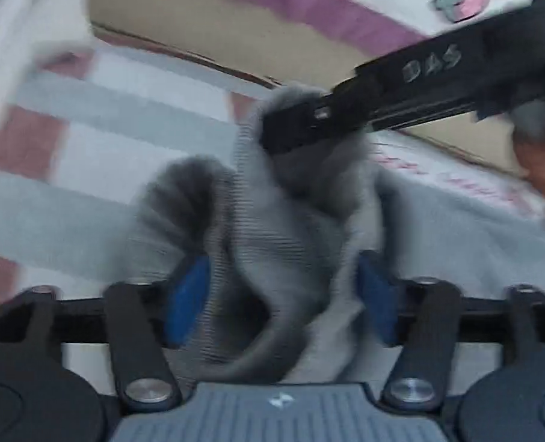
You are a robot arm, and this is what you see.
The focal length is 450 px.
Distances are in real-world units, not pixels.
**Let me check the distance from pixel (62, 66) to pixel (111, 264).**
approximately 8.0 inches

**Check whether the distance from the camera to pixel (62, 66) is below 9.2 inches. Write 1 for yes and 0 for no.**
0

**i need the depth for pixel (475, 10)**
approximately 18.9 inches

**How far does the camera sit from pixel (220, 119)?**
approximately 15.6 inches

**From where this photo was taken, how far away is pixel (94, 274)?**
approximately 9.0 inches

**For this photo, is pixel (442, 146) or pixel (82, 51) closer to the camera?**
pixel (82, 51)

